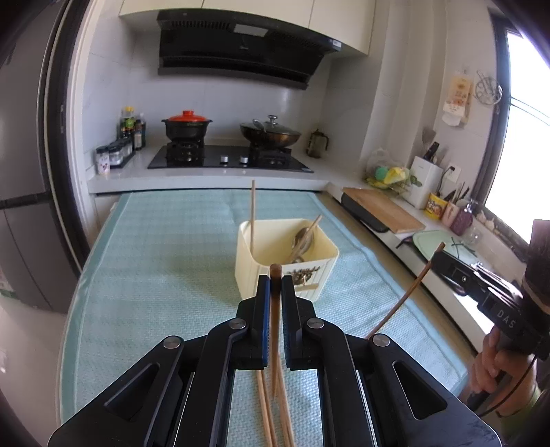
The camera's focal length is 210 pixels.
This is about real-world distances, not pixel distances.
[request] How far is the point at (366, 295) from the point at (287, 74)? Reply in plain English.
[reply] About 1209 mm.
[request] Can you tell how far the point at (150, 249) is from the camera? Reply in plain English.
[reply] The camera is 455 mm from the point at (150, 249).
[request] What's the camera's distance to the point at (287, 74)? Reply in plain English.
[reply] The point at (287, 74) sits about 1011 mm away.
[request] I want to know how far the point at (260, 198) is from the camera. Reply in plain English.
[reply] That's 776 mm.
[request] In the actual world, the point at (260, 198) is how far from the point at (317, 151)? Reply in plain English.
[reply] Roughly 758 mm in a straight line.
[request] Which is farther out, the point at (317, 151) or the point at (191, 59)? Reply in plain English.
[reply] The point at (317, 151) is farther.
